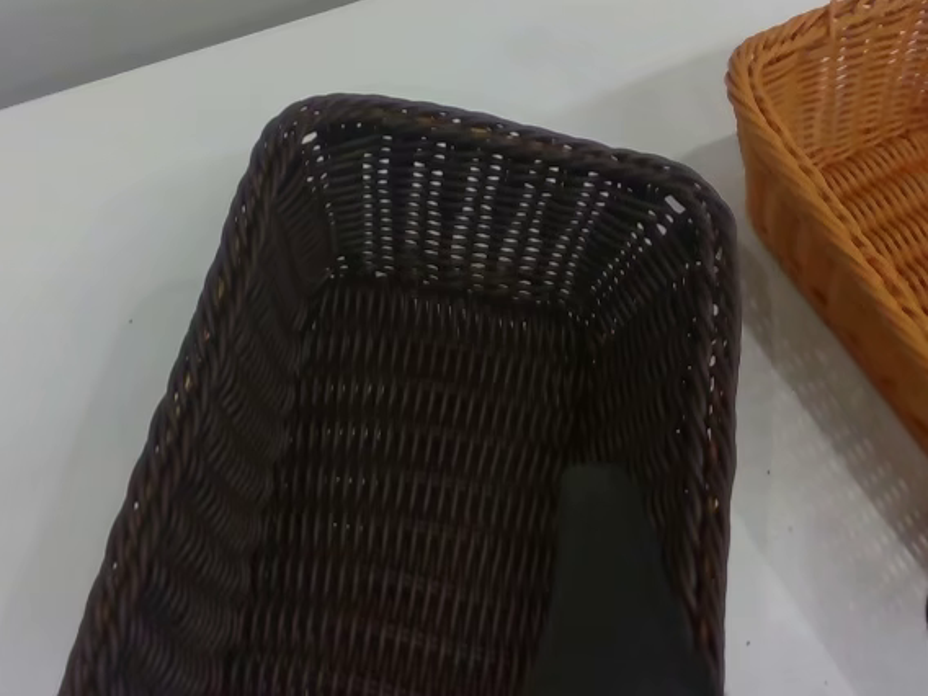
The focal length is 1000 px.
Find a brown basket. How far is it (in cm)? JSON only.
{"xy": [458, 304], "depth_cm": 49.6}
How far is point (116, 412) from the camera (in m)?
0.478
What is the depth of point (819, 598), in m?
0.448
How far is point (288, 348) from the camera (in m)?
0.464
